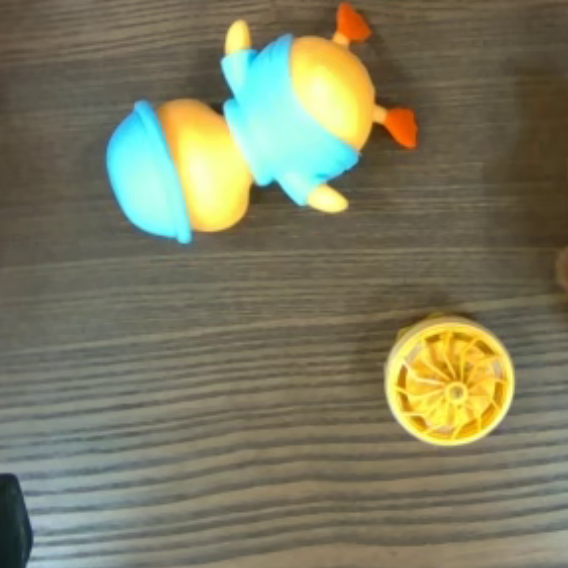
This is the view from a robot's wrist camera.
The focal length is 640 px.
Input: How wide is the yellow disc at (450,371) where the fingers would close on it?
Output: 0.051m
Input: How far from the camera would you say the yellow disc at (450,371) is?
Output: 0.251m
